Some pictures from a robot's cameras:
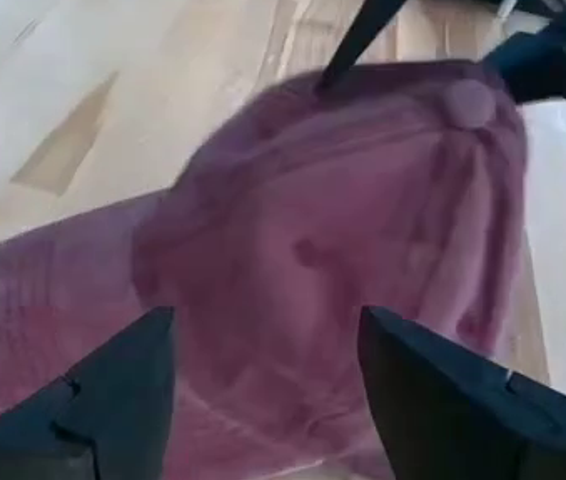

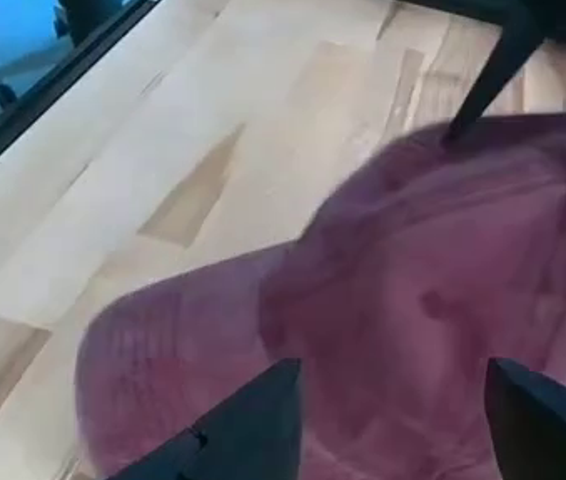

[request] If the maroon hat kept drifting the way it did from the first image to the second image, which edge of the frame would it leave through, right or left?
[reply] Right
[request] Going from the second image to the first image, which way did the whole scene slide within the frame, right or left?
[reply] Left
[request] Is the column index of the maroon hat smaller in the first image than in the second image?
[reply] Yes
